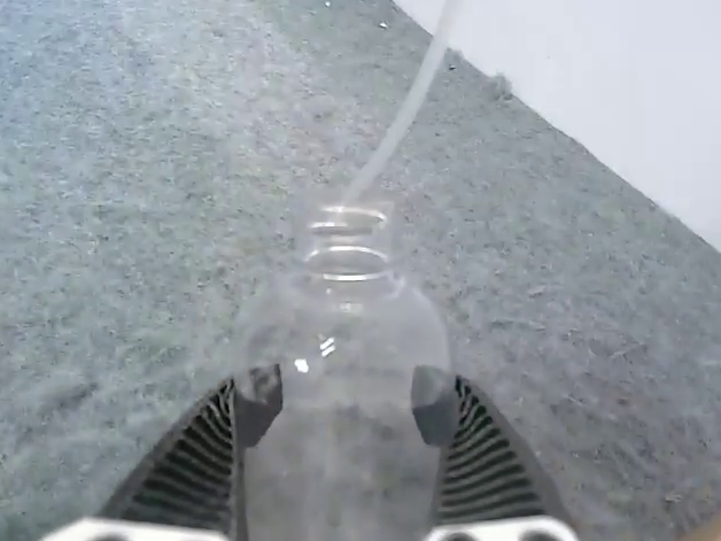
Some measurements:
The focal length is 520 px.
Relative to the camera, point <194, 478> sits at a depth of 9 centimetres.
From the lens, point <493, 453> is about 9 centimetres away.
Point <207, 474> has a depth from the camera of 9 centimetres.
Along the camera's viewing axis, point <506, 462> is 9 centimetres out.
